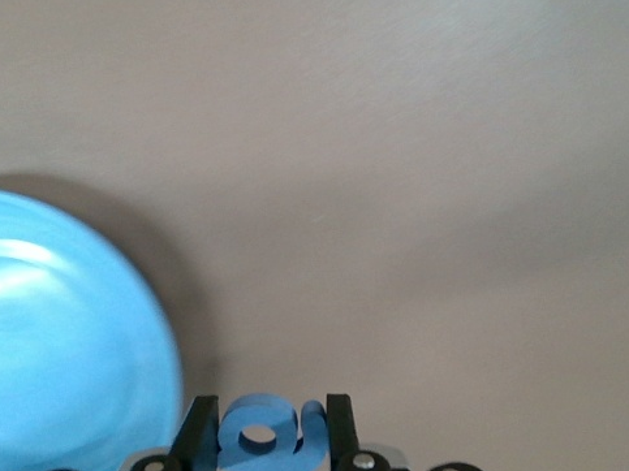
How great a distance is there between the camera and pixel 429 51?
244 millimetres

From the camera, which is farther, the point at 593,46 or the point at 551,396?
the point at 551,396

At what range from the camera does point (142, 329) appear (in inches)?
10.37

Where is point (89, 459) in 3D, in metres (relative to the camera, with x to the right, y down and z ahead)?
(-0.129, 0.128, 0.282)

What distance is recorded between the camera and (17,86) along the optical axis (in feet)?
0.82

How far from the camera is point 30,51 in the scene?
0.24m

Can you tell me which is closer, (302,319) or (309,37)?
(309,37)

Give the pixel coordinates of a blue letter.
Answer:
(261,435)

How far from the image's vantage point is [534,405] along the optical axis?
28.2 cm

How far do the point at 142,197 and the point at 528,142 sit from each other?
7.77 inches

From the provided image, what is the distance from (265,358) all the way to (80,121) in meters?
0.16

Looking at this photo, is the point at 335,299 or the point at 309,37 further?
the point at 335,299

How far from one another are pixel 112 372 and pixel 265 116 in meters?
0.16

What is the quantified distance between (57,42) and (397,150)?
0.578ft

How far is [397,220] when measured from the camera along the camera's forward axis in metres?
0.26

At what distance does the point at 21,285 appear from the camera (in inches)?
10.45

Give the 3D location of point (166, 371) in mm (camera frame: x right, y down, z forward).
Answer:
(-76, 70, 256)

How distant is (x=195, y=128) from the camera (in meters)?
0.25
